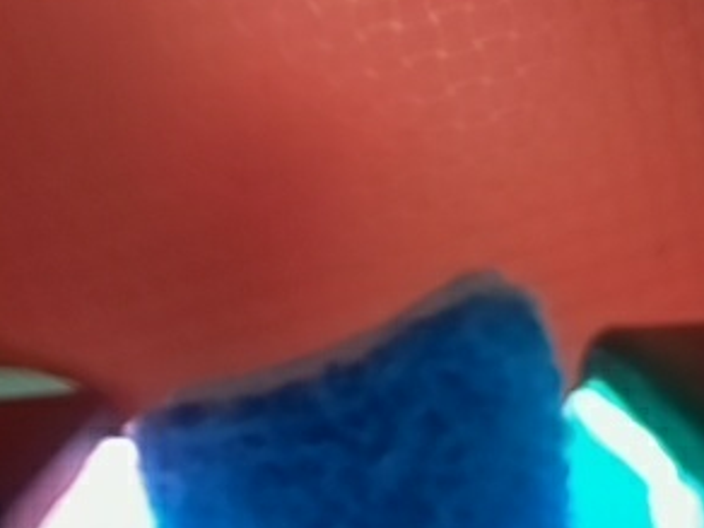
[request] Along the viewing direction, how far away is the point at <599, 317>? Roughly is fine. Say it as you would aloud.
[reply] Twenty centimetres.
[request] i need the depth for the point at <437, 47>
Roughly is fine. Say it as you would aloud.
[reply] Eighteen centimetres.
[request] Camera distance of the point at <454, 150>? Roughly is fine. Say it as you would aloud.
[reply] Eighteen centimetres.
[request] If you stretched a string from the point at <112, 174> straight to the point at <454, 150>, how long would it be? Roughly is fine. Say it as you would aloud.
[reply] Eight centimetres.
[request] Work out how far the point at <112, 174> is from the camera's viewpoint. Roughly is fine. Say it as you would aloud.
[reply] Eighteen centimetres.
